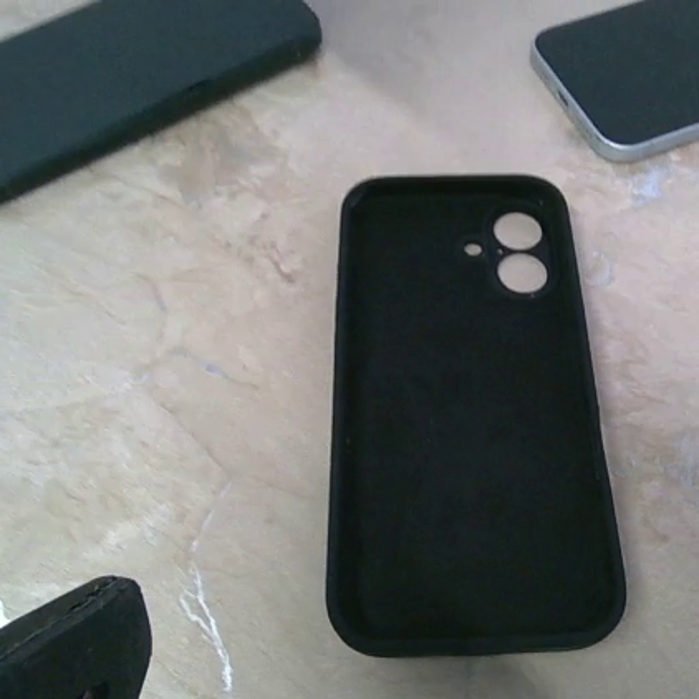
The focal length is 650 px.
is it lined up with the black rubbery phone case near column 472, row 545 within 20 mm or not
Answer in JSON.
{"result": false}

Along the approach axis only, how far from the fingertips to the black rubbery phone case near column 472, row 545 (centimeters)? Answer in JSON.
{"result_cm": 6.9}

